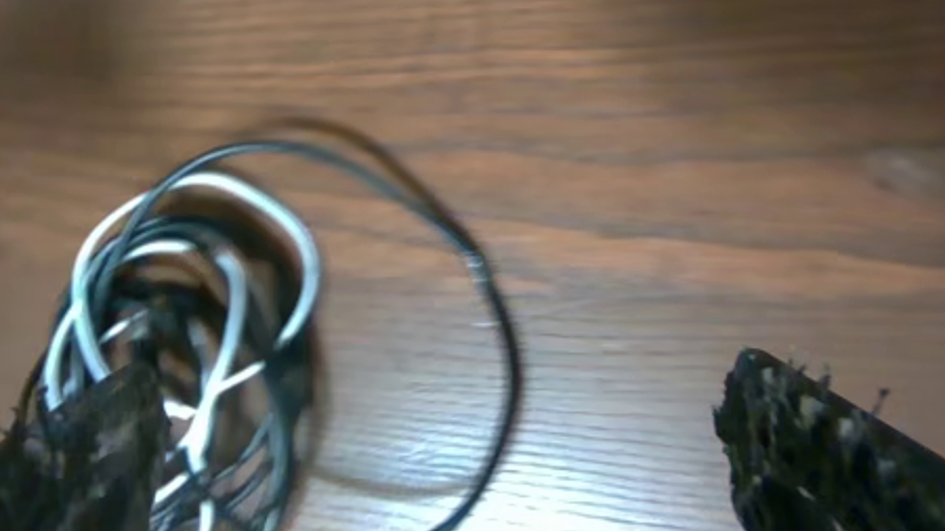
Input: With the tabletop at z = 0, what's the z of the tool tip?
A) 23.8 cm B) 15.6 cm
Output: B) 15.6 cm
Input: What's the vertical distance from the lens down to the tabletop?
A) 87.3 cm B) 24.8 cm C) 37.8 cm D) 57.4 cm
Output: B) 24.8 cm
